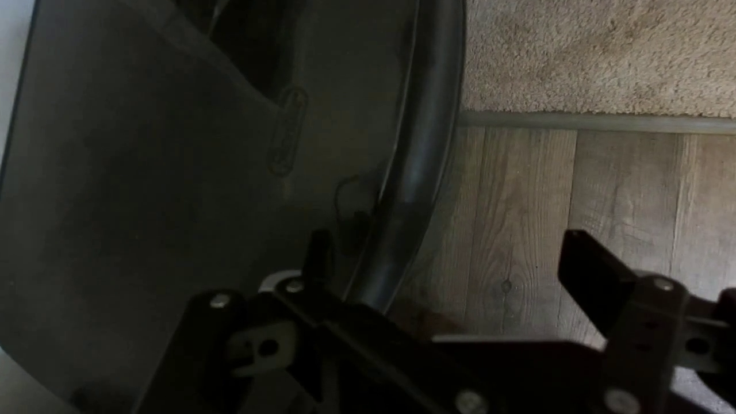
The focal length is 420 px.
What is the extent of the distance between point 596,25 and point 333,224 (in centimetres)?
71.6

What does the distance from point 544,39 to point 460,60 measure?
2.064 ft

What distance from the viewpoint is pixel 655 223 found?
0.677 metres

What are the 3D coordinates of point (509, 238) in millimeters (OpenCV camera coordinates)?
(246, 54, 748)

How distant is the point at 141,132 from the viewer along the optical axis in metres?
0.230

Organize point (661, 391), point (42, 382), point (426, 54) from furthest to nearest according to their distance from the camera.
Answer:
point (42, 382), point (426, 54), point (661, 391)

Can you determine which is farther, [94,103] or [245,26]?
[94,103]

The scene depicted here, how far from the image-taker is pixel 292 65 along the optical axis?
20.3cm

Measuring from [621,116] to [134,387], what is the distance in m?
0.754

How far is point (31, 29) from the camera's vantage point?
0.965ft

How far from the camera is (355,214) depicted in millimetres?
199

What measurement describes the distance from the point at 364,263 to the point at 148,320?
0.417 ft

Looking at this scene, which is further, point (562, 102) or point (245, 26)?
point (562, 102)

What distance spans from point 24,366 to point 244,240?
20.5cm

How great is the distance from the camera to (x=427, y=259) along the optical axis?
79.3cm

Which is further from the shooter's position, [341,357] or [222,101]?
[222,101]

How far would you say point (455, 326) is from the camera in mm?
770

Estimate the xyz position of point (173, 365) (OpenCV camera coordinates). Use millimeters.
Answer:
(-40, 32, 86)

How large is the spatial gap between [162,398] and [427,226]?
0.150 meters

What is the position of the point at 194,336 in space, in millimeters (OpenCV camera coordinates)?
(-39, 29, 94)

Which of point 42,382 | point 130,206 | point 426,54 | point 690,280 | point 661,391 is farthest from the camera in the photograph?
point 690,280

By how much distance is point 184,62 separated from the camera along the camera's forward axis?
0.221 meters

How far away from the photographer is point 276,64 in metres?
0.205
